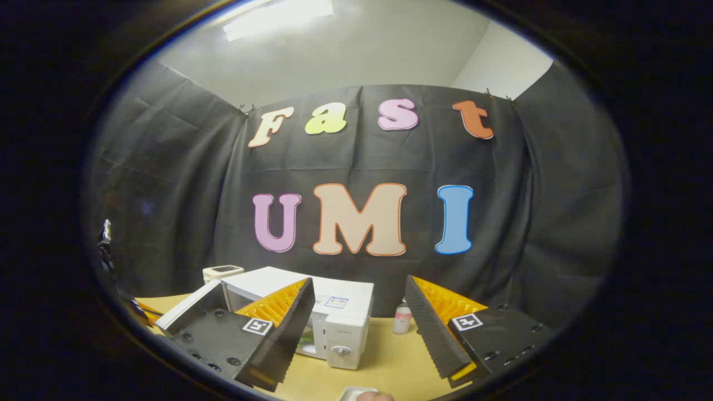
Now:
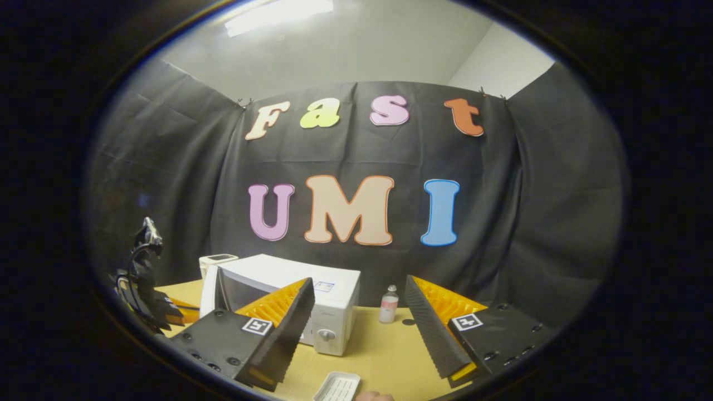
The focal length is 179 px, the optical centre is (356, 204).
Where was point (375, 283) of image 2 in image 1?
[389, 295]
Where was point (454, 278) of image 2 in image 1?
[468, 286]
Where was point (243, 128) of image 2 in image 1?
[246, 136]
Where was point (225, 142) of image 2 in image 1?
[228, 150]
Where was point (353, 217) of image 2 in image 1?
[365, 227]
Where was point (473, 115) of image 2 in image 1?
[482, 117]
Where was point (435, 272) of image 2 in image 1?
[450, 281]
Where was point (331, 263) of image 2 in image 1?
[342, 275]
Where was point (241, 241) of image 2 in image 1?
[246, 254]
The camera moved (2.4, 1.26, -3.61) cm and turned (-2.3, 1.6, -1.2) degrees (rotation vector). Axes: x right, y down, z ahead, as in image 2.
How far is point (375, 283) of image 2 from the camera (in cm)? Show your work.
Same point in image 1: (389, 295)
Lens distortion: too large to triangulate
Estimated depth: about 70.3 cm
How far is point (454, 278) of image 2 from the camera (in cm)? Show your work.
Same point in image 1: (468, 286)
Lens distortion: too large to triangulate
Estimated depth: about 65.4 cm
